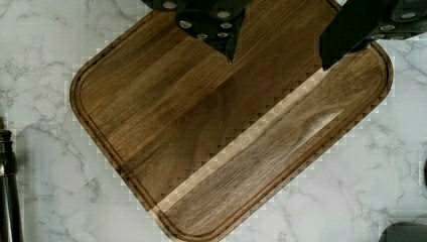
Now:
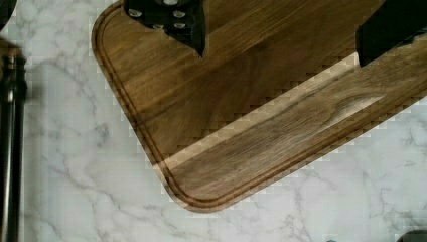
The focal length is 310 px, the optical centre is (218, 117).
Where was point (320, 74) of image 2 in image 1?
[286, 98]
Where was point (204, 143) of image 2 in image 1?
[193, 180]
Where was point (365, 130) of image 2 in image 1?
[332, 143]
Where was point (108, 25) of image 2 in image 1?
[84, 83]
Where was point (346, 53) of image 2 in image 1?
[305, 77]
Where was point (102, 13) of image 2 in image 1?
[76, 75]
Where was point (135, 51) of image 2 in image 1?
[113, 105]
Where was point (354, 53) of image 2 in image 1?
[311, 77]
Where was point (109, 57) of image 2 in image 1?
[89, 115]
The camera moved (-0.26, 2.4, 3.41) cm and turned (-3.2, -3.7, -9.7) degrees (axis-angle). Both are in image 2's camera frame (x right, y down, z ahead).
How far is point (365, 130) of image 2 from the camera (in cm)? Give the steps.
Same point in image 1: (332, 143)
Lens distortion: small
Without the rotation = (332, 143) rotated by (3.2, 3.7, 9.7) degrees = (350, 147)
Shift in y = 147 - 130 = 17 px
Pixels from centre = 147 - 117 = 30 px
Depth = (focal length × move down - pixels from centre × move ahead) / shift = (310 × 2.4 - 30 × 3.41) / 17 = (744 - 102.3) / 17 = 641.7 / 17 = 37.7 cm
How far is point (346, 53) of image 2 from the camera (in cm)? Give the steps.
Same point in image 1: (305, 77)
Lens distortion: small
Without the rotation = (305, 77) rotated by (3.2, 3.7, 9.7) degrees = (335, 76)
Shift in y = 76 - 53 = 23 px
Pixels from centre = 76 - 117 = -41 px
Depth = (focal length × move down - pixels from centre × move ahead) / shift = (310 × 2.4 - (-41) × 3.41) / 23 = (744 - (-139.81)) / 23 = 883.81 / 23 = 38.4 cm
